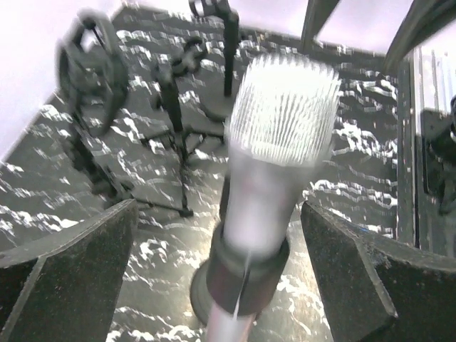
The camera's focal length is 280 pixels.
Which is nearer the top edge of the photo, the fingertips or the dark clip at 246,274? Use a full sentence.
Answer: The fingertips are nearer the top of the photo than the dark clip at 246,274.
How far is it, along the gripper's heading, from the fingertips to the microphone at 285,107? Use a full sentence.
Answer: Measured along the approach axis, the fingertips are short of the microphone at 285,107 by 0.7 cm.
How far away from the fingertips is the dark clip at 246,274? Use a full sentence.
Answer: From the fingertips, the distance to the dark clip at 246,274 comes to 3.7 cm.
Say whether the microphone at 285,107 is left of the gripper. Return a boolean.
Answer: False
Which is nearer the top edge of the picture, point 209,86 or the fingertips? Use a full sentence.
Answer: Point 209,86 is closer to the top edge than the fingertips.
